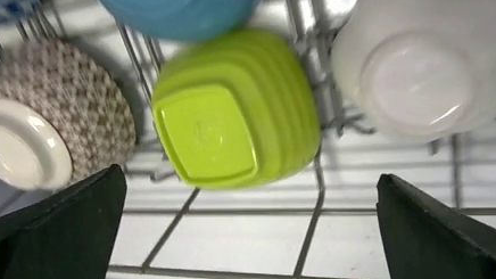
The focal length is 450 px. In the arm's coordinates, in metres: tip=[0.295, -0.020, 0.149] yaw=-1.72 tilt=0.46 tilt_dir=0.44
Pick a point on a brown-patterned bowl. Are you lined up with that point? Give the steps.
Brown-patterned bowl: at (56, 122)
Going straight down, the gripper lands at: (322, 51)
Error right in the picture: about -0.160 m
Error up in the picture: about -0.046 m
Picture right, in the arm's axes = (cos(yaw), sin(yaw)) = (cos(-1.72), sin(-1.72)) = (-0.149, -0.989)
Picture up, in the arm's axes = (-sin(yaw), cos(yaw)) = (0.989, -0.149)
Move = error right * picture right + error up * picture up = -0.160 * (-0.149, -0.989) + (-0.046) * (0.989, -0.149) = (-0.022, 0.165) m
New position = tip + move = (0.295, -0.020) + (-0.022, 0.165) = (0.273, 0.145) m
Length of the move = sqrt((-0.022)^2 + 0.165^2) = 0.166 m
Lined up (within 0.02 m)? 0.166 >= 0.02, so no
